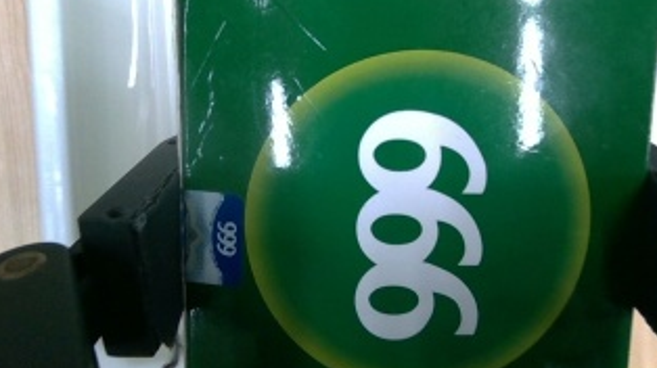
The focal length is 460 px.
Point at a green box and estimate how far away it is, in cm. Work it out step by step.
Location: (419, 80)
Edge pixels: (183, 158), (646, 161)
Size in pixels = sqrt((646 - 183)^2 + (161 - 158)^2) = 463 px
Real size: about 7.3 cm
Depth = focal length * real size / size in pixels = 460 * 7.3 / 463 = 7.3 cm
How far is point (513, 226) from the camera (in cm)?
7.2
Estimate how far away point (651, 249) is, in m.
0.07
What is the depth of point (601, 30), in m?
0.07
